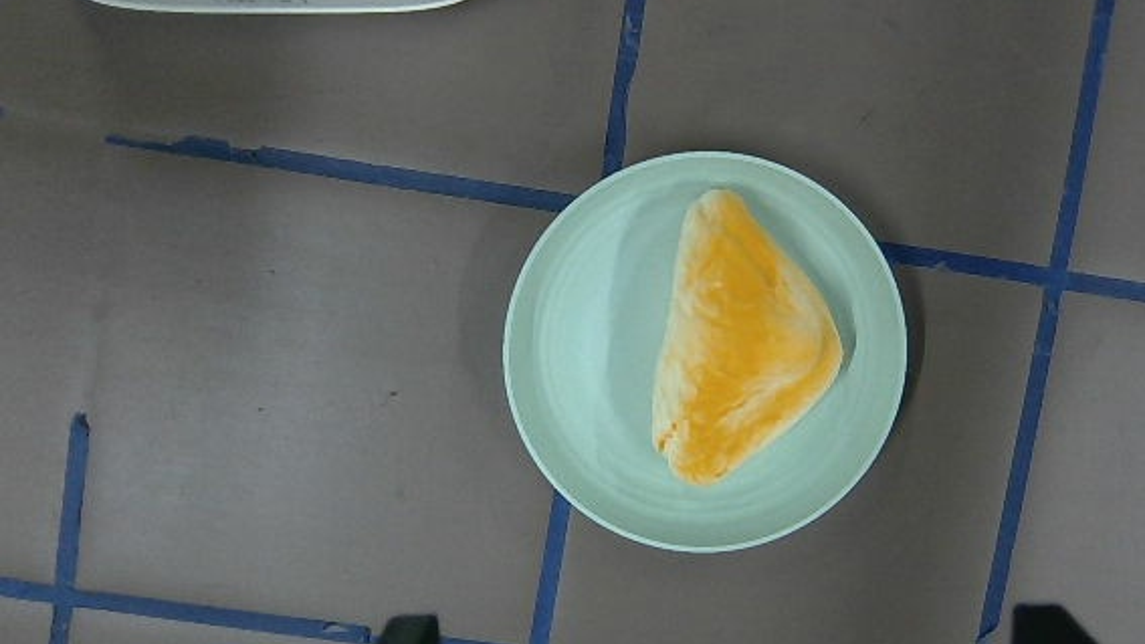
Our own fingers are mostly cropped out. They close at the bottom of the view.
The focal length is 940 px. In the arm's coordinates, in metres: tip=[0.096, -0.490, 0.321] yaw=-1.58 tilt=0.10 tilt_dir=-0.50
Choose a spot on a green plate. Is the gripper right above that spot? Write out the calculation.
Green plate: at (588, 354)
Going straight down, the gripper lands at: (646, 391)
Gap right in the image ≈ -0.029 m
Gap up in the image ≈ 0.020 m
Image right, in the arm's axes = (cos(yaw), sin(yaw)) = (cos(-1.58), sin(-1.58)) = (-0.009, -1.000)
Image up, in the arm's axes = (-sin(yaw), cos(yaw)) = (1.000, -0.009)
Move = gap right * image right + gap up * image up = -0.029 * (-0.009, -1.000) + 0.020 * (1.000, -0.009) = (0.020, 0.029) m
Target = tip + move = (0.096, -0.490) + (0.020, 0.029) = (0.116, -0.461) m
Length of the move = sqrt(0.020^2 + 0.029^2) = 0.035 m
Lined up (within 0.02 m)? 0.035 >= 0.02, so no
